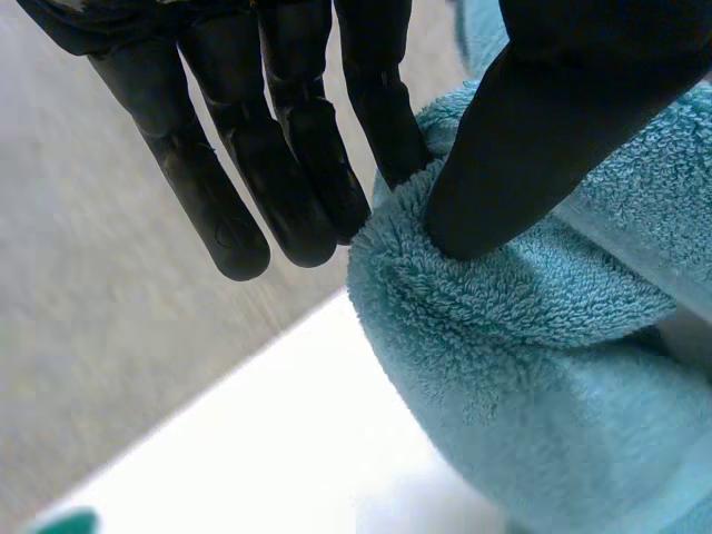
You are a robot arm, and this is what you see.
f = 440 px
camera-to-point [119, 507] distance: 488 mm
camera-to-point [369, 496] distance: 332 mm
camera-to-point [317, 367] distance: 554 mm
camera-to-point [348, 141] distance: 760 mm
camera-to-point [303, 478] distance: 385 mm
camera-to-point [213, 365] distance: 668 mm
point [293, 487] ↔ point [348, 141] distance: 564 mm
